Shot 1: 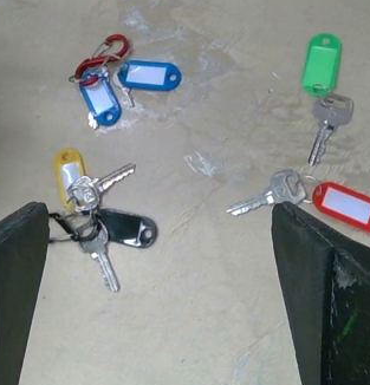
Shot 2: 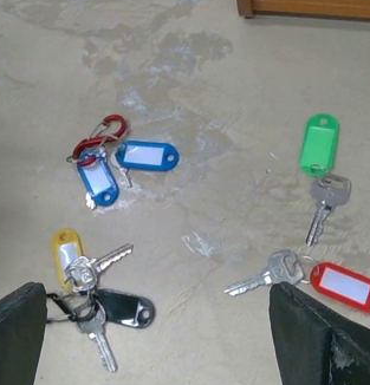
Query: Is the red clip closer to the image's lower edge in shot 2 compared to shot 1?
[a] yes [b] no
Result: [a] yes
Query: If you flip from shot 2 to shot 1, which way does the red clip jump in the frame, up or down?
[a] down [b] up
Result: [b] up
